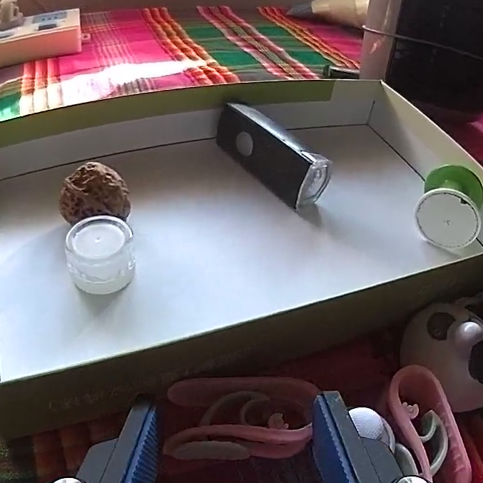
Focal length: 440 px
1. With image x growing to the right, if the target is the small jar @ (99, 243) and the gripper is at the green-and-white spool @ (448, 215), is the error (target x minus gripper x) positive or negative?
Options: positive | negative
negative
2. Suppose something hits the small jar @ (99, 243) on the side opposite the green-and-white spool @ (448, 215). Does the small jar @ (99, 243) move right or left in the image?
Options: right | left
right
